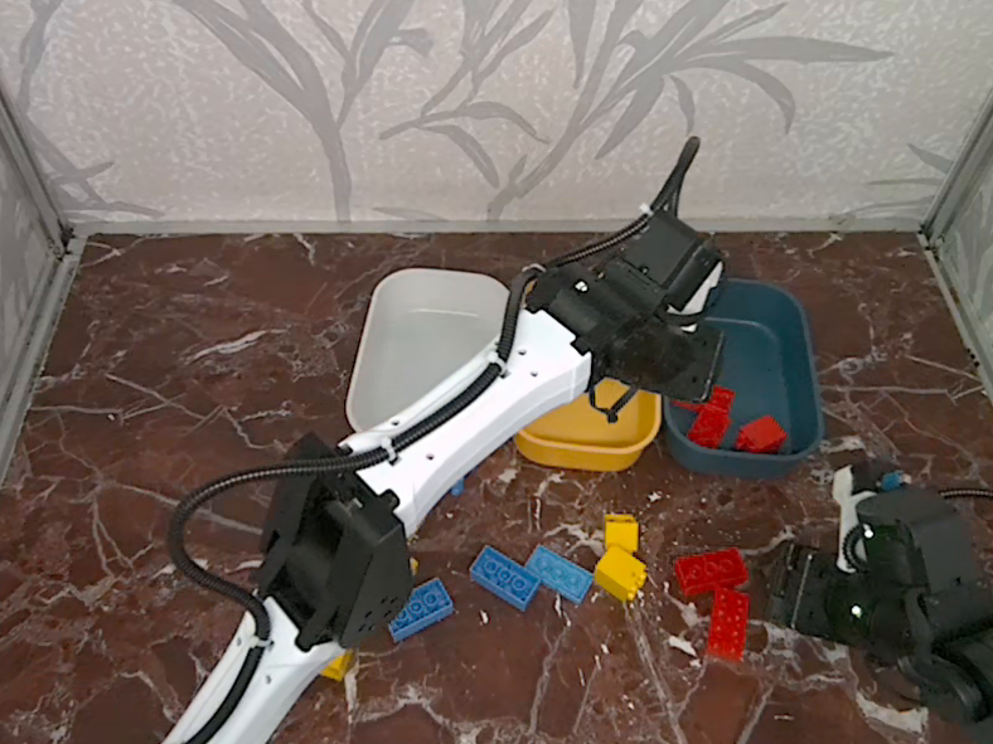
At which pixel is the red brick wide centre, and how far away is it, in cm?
(725, 569), 91.0 cm
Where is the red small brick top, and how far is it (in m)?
(764, 434), 0.988 m
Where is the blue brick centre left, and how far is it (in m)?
(500, 574), 0.907 m
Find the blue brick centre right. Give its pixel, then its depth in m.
(547, 567), 0.930 m
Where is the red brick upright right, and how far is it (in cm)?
(731, 622), 87.4 cm
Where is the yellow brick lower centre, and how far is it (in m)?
(619, 569), 0.903 m
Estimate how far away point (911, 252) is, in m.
1.21
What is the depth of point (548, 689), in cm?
85.8
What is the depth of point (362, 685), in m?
0.86
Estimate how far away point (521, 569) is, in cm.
91.3
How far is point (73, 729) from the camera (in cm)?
83.8
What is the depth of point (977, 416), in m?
1.05
